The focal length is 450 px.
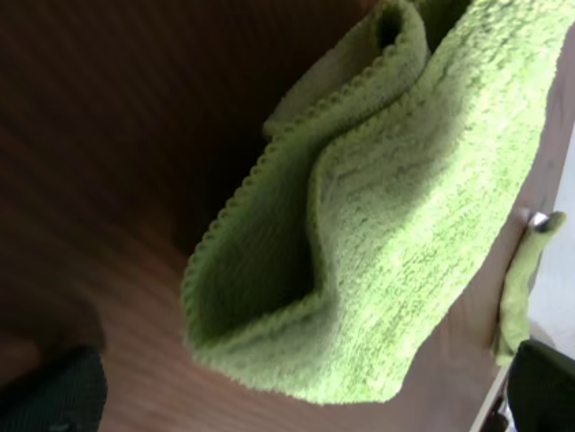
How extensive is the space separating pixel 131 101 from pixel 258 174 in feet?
0.10

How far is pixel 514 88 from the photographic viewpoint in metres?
0.12

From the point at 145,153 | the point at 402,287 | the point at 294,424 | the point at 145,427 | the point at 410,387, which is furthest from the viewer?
the point at 410,387

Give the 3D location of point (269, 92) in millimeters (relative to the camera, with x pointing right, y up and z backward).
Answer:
(-5, 33, -117)

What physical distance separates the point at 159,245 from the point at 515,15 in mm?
107

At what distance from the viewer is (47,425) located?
0.265ft

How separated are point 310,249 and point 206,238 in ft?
0.09

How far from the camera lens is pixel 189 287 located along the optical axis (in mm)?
93

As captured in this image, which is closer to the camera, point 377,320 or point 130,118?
point 130,118

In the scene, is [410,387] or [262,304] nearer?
[262,304]

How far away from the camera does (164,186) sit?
0.10 m

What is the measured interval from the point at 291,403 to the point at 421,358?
0.20 meters

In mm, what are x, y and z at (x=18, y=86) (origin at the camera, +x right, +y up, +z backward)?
(-44, 21, -73)

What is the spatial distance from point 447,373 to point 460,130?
0.47m

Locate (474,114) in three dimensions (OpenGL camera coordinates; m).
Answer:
(0.051, 0.028, -0.119)

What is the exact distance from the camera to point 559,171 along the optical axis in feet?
1.96

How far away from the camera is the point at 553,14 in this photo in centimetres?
11.7

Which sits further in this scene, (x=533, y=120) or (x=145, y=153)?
(x=533, y=120)

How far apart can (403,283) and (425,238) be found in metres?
0.02

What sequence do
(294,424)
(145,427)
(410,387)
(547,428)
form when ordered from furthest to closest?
(410,387), (294,424), (145,427), (547,428)

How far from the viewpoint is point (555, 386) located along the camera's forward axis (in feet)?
0.24

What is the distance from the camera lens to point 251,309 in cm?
10.1

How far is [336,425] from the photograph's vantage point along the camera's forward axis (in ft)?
0.89
